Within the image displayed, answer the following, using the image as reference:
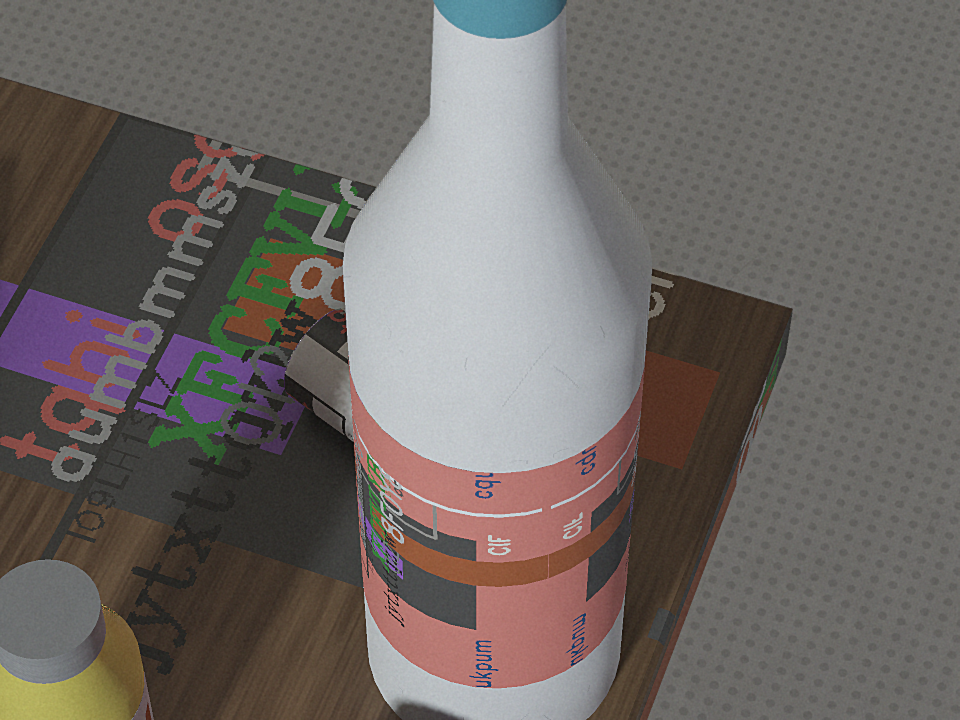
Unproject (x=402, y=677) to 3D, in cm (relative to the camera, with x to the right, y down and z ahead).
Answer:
(-2.2, 9.1, 79.5)

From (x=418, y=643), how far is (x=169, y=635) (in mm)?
99

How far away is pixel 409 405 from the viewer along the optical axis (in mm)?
676

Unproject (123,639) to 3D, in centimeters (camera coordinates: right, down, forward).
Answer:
(-9.6, 7.5, 74.3)

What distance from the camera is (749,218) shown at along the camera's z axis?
1.699m

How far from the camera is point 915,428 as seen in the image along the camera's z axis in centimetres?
160.8

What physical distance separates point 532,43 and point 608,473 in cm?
15.2

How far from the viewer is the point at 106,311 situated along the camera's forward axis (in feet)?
2.965

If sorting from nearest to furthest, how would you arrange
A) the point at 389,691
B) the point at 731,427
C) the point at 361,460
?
1. the point at 361,460
2. the point at 389,691
3. the point at 731,427

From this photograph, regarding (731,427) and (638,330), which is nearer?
(638,330)

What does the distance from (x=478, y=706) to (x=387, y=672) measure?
0.032 m

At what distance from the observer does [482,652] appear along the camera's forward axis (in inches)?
29.97

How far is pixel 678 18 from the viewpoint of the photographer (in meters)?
1.795

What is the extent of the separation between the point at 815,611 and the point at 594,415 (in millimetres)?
878

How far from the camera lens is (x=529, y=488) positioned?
69.5 centimetres

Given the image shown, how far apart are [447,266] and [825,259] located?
41.70 inches

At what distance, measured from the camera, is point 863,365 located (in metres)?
1.635

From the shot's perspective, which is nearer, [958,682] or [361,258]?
[361,258]

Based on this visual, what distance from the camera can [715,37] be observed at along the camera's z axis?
1.785 meters

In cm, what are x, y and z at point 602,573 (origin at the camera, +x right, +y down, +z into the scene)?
(3.3, 5.8, 75.3)

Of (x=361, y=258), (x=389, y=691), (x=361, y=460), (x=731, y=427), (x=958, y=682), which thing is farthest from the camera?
(x=958, y=682)

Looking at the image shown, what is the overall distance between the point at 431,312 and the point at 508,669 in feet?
0.502
